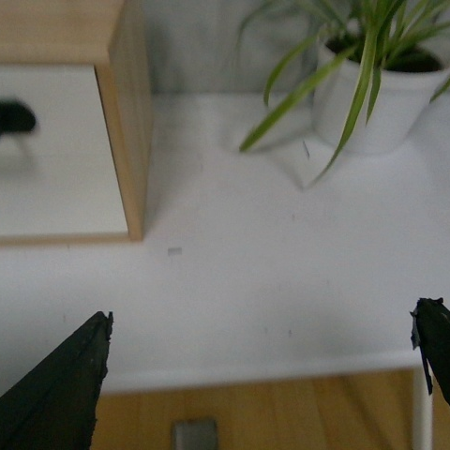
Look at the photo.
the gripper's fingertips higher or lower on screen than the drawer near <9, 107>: Lower.
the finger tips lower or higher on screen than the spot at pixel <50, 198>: Lower.
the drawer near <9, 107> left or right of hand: Left.
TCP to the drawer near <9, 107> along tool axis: 8.3 inches.
